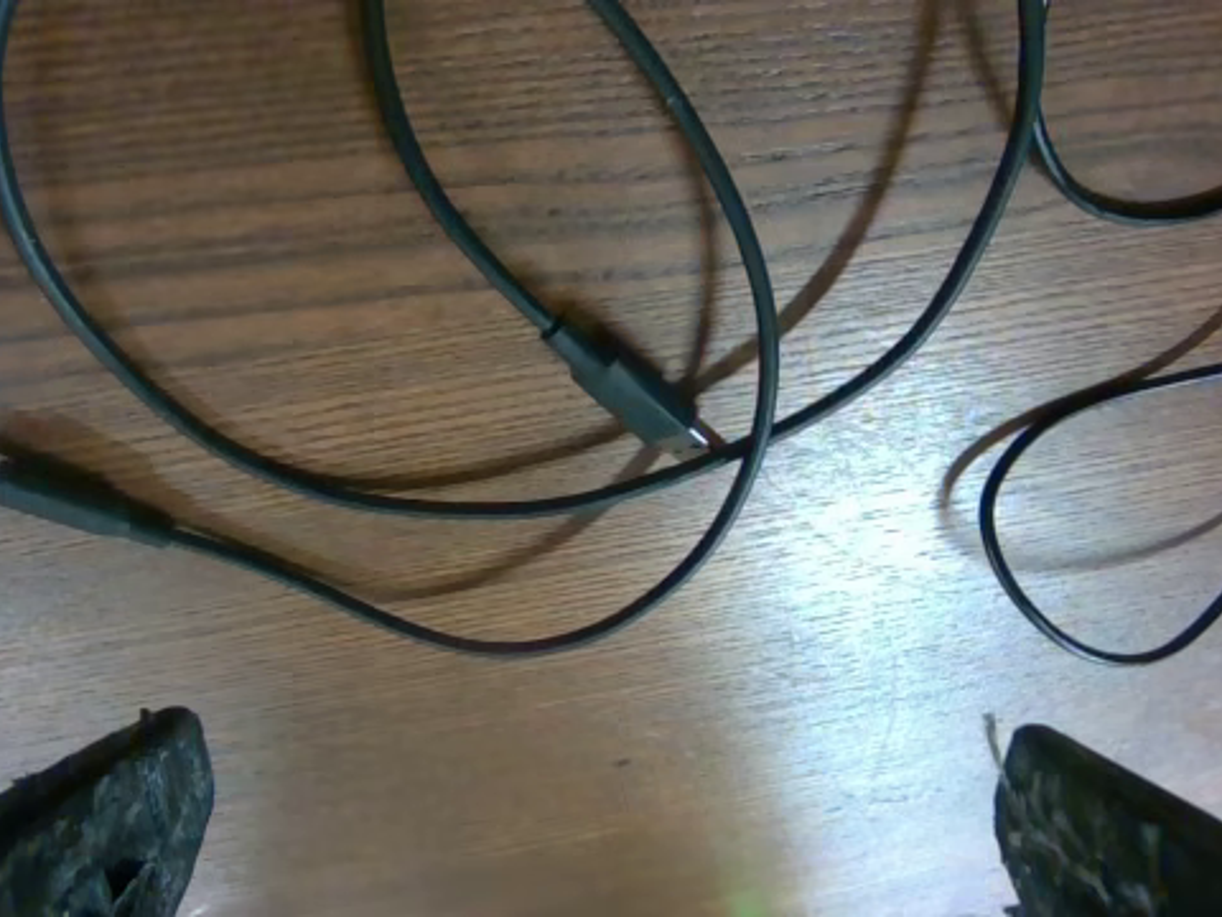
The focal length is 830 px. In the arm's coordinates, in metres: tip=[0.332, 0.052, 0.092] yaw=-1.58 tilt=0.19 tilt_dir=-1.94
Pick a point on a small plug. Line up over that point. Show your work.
Small plug: at (44, 487)
Spot straight below the gripper: (532, 398)
Error right in the image ≈ -0.102 m
Error up in the image ≈ -0.010 m
Image right, in the arm's axes = (cos(yaw), sin(yaw)) = (cos(-1.58), sin(-1.58)) = (-0.009, -1.000)
Image up, in the arm's axes = (-sin(yaw), cos(yaw)) = (1.000, -0.009)
Move = error right * image right + error up * image up = -0.102 * (-0.009, -1.000) + (-0.010) * (1.000, -0.009) = (-0.009, 0.102) m
Target = tip + move = (0.332, 0.052) + (-0.009, 0.102) = (0.323, 0.154) m
Length of the move = sqrt((-0.009)^2 + 0.102^2) = 0.102 m
Lined up before moving (within 0.02 m)? 0.102 >= 0.02, so no
